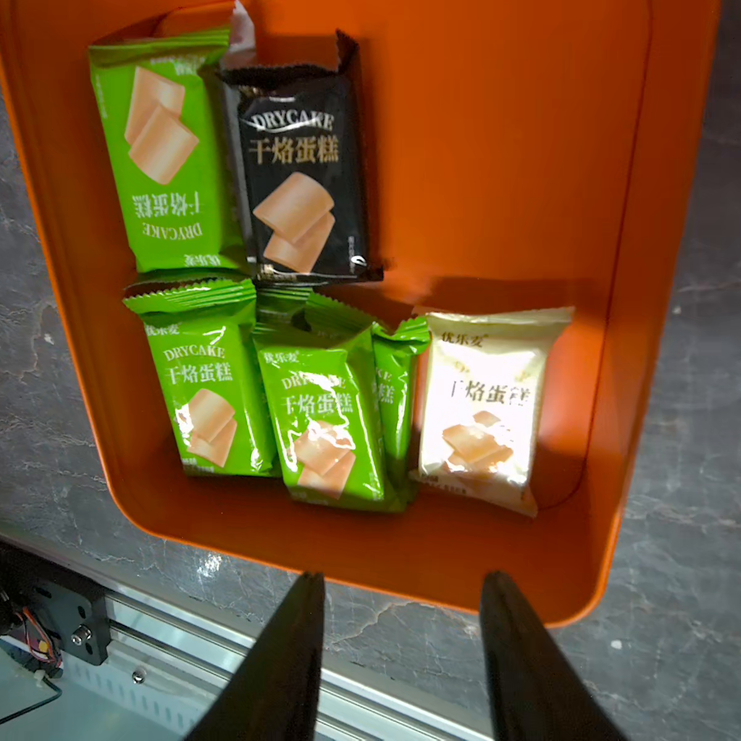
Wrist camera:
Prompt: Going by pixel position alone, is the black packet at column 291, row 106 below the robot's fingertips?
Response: No.

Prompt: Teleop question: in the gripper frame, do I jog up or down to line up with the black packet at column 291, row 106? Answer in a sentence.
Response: In the gripper's own frame, the vertical direction toward the black packet at column 291, row 106 is up.

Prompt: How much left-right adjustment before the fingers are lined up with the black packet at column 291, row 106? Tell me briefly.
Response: Estimate: 1.5 inches to the left.

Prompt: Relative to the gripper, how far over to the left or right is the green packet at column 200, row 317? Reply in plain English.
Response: For the green packet at column 200, row 317: 3.1 inches to the left.

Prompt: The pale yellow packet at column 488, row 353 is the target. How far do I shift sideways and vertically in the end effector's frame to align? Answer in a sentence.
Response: In gripper coordinates, pointing the fingers straight at the pale yellow packet at column 488, row 353 calls for a shift of 1.3 inches to the right and 0.9 inches up.

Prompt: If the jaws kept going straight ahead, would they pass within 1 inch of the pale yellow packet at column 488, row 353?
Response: no

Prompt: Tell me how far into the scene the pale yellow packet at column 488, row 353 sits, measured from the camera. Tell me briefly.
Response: Looks like 6.0 inches.

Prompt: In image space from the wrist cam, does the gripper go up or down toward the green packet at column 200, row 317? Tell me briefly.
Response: Up, as the camera sees it.

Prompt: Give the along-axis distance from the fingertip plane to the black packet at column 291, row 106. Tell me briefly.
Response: The black packet at column 291, row 106: 3.8 inches.

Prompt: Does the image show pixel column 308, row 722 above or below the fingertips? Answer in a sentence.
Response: In the image, pixel column 308, row 722 is below the fingertips.

